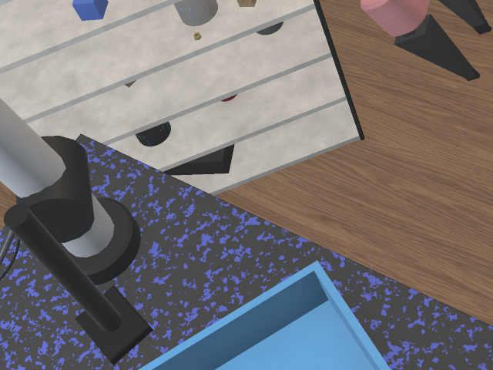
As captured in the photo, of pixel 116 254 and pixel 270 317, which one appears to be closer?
pixel 270 317

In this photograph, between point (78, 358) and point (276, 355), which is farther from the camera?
point (78, 358)

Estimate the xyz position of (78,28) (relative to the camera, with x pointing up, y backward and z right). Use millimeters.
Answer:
(271, -1736, -292)

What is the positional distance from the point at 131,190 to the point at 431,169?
33.58 inches

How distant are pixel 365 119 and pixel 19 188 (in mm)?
1136

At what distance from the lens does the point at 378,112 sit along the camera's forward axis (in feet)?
7.040

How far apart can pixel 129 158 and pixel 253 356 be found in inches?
14.65

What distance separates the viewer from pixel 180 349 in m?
1.112

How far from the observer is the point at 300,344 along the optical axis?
3.784ft

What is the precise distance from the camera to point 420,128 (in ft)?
6.860

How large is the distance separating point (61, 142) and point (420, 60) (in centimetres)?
118.1

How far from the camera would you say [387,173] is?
6.733 ft

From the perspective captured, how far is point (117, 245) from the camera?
4.168 feet

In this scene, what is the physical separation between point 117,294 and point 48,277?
4.79 inches

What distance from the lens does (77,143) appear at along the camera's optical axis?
1222 millimetres

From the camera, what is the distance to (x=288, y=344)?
1.158 metres

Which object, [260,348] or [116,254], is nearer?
[260,348]

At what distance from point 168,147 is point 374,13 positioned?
3.480ft

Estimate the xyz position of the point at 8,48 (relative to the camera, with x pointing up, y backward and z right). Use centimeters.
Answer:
(24.1, -176.2, -41.9)

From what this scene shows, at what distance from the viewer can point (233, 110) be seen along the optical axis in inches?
81.57

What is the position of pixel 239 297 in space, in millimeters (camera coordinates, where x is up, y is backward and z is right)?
(-137, -1215, -8)
